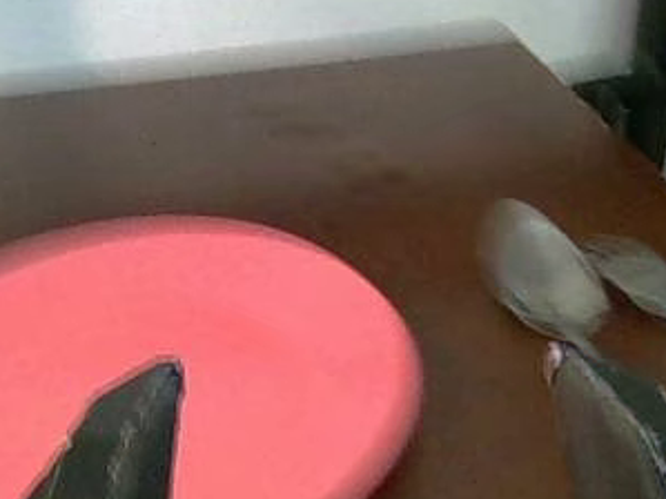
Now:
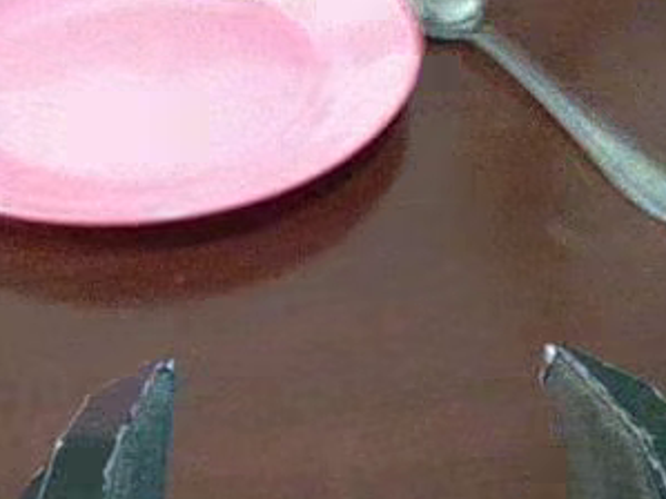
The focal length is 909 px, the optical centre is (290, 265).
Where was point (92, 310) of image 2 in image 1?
out of view
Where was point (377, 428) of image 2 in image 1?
out of view
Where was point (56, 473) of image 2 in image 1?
on the gripper
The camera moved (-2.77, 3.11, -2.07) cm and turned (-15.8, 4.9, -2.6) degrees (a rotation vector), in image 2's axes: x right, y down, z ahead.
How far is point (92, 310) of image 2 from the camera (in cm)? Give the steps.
In image 1: out of view, so can't triangulate
Depth ≈ 25.3 cm
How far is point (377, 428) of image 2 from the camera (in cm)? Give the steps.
In image 1: out of view, so can't triangulate
Depth ≈ 22.5 cm
